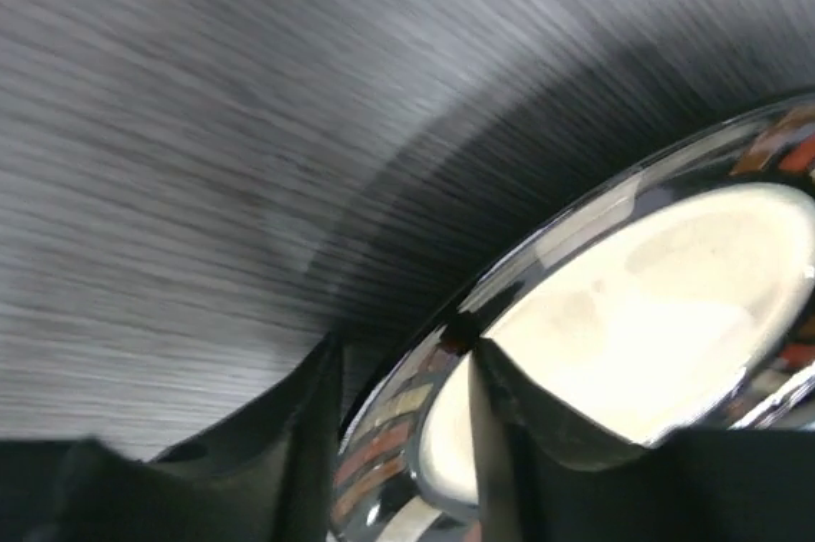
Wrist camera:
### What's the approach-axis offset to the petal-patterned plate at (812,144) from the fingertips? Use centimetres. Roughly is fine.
Approx. 3 centimetres.

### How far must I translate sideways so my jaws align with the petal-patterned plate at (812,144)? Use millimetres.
Right 98 millimetres.

